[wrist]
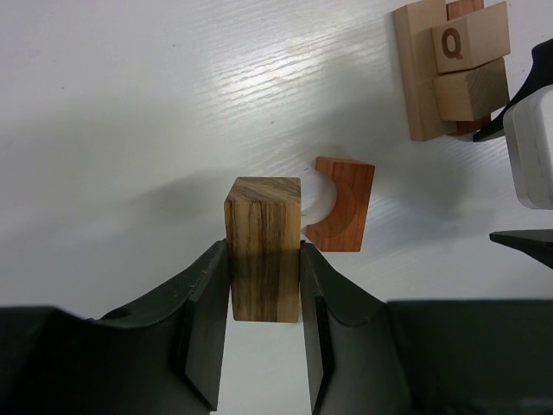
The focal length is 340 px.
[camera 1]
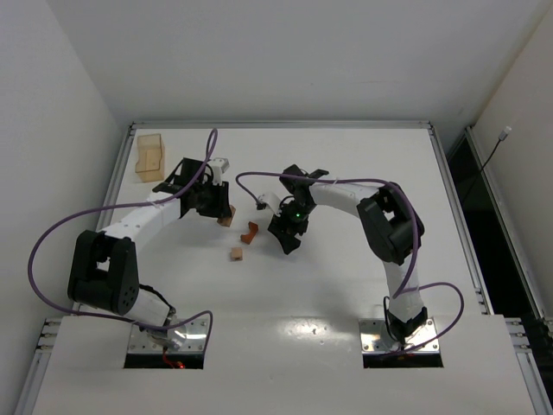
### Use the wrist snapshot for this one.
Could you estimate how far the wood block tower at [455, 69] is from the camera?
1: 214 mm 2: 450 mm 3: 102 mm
1

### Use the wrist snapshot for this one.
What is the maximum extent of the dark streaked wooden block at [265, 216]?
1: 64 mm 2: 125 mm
1

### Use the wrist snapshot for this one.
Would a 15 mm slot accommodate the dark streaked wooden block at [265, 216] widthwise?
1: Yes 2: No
2

